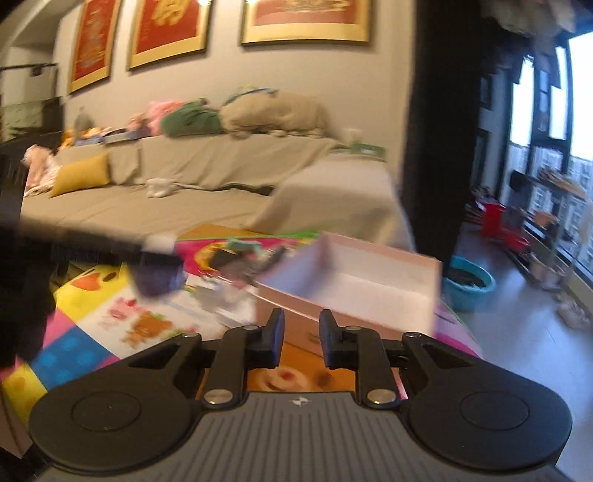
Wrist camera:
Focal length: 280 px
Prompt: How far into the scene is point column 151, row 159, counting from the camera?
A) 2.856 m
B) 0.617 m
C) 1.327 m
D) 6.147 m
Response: C

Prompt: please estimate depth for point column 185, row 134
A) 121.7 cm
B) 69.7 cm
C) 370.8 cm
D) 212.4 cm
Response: A

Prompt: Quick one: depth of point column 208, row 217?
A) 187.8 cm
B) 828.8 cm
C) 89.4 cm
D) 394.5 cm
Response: C

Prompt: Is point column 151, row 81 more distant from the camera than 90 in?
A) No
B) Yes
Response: A

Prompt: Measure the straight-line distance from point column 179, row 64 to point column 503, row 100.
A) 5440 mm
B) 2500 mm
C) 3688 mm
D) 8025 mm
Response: C

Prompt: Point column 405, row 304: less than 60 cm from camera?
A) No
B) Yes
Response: B

